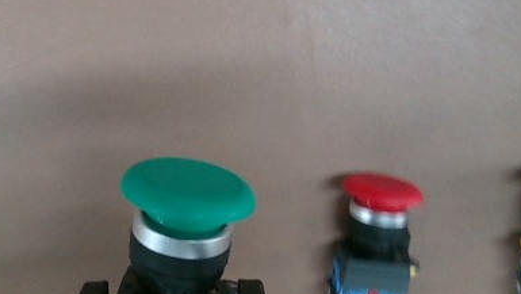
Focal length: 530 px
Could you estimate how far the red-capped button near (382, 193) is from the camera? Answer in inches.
roughly 9.9 inches

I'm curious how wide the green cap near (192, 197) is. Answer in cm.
roughly 3.7 centimeters

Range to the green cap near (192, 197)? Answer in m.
roughly 0.148 meters

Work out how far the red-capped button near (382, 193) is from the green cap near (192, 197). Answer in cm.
roughly 13.8 centimeters

